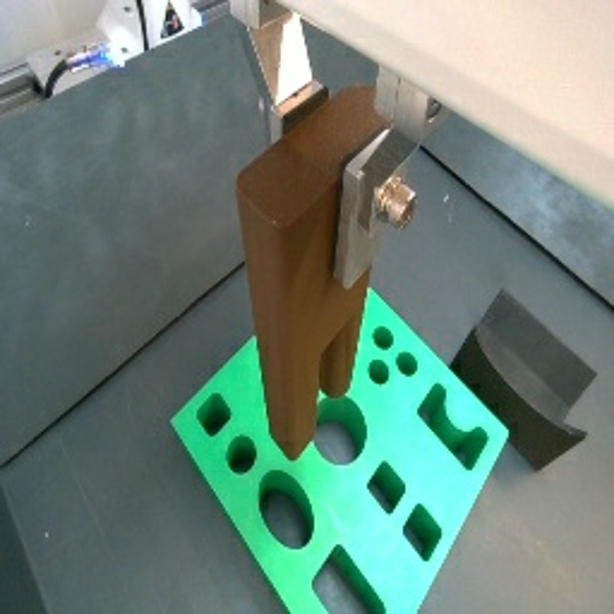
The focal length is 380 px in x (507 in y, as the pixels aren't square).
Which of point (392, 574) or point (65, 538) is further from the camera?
point (65, 538)

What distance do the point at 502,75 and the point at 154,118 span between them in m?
0.420

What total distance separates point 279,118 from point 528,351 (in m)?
0.432

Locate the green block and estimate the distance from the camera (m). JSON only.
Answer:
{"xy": [241, 432], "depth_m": 0.348}

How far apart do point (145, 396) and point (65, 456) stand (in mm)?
86

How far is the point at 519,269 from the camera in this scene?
52.2cm

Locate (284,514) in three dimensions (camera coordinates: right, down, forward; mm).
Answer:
(-15, 149, 363)

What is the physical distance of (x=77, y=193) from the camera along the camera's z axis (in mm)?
376

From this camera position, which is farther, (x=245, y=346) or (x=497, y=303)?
(x=497, y=303)

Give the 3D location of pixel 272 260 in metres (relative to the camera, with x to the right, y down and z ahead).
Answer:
(-0.009, -0.012, 0.121)

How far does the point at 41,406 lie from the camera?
37.9cm

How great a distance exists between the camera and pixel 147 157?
0.411 m

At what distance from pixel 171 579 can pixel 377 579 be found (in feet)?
0.603

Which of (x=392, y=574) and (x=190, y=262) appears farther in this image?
(x=190, y=262)

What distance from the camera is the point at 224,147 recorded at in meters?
0.459

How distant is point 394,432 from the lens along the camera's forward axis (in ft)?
1.168

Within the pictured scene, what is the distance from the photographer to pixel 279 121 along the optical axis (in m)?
0.128

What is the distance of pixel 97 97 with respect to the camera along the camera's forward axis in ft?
1.234
